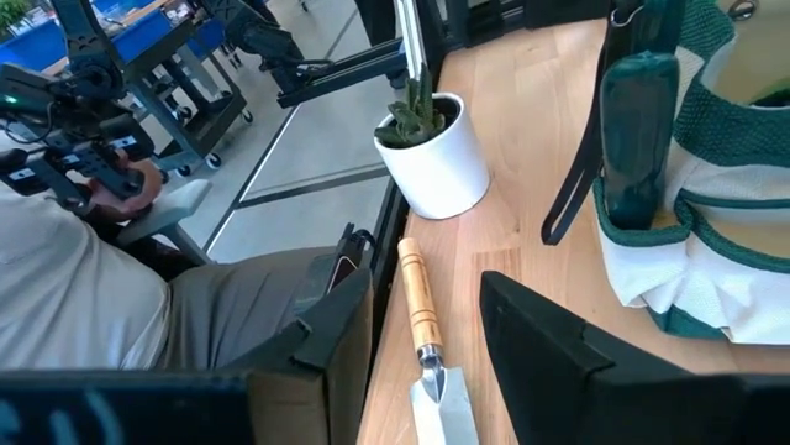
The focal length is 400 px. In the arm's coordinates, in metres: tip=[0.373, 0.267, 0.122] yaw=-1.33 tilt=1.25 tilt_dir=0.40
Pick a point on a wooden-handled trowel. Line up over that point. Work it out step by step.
Wooden-handled trowel: pixel (426, 334)
Where the gripper would land: below the image
Error right in the image ≈ -0.046 m
Error up in the image ≈ 0.068 m
Image right, in the arm's axes = (cos(yaw), sin(yaw)) = (cos(-1.33), sin(-1.33)) = (0.238, -0.971)
Image up, in the arm's axes = (-sin(yaw), cos(yaw)) = (0.971, 0.238)
Move = error right * image right + error up * image up = -0.046 * (0.238, -0.971) + 0.068 * (0.971, 0.238) = (0.055, 0.061) m
New position = tip + move = (0.373, 0.267) + (0.055, 0.061) = (0.428, 0.328) m
Distance to move = sqrt(0.055^2 + 0.061^2) = 0.082 m
Already lined up (within 0.02 m)? 0.082 >= 0.02, so no
